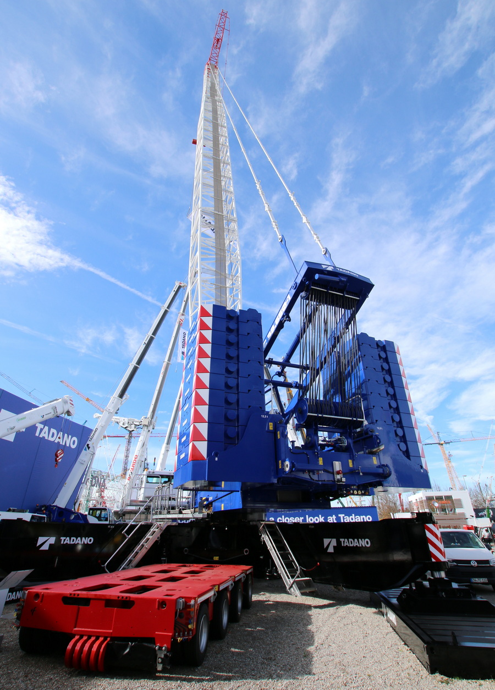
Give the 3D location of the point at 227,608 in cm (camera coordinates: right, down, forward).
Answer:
(-33, 437, 616)

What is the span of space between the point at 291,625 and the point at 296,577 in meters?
1.61

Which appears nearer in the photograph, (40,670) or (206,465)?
(40,670)

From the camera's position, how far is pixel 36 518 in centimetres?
1617

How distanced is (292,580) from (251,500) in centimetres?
269

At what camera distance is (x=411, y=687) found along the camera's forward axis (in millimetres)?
4273

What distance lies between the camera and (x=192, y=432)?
9.77m

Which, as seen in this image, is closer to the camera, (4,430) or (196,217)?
(4,430)

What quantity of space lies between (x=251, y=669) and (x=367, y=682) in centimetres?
139

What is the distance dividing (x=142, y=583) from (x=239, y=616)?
2.60 metres

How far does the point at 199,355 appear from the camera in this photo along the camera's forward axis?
10.8 metres

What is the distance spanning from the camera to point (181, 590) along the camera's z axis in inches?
187

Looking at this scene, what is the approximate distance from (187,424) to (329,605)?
5.51 m

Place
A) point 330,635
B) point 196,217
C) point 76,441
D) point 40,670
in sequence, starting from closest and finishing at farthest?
point 40,670, point 330,635, point 196,217, point 76,441

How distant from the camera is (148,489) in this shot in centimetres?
2898

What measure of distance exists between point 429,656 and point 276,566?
4.91m

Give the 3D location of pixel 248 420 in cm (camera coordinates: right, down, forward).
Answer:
(2, 208, 1028)

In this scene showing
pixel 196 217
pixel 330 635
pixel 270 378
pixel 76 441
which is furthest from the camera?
pixel 76 441

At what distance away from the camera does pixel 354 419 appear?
1090 centimetres

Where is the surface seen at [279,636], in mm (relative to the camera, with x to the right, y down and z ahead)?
(516, 4679, 5969)

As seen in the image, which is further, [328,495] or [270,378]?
[270,378]

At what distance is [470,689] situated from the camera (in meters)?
4.16

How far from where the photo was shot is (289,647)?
17.8 ft
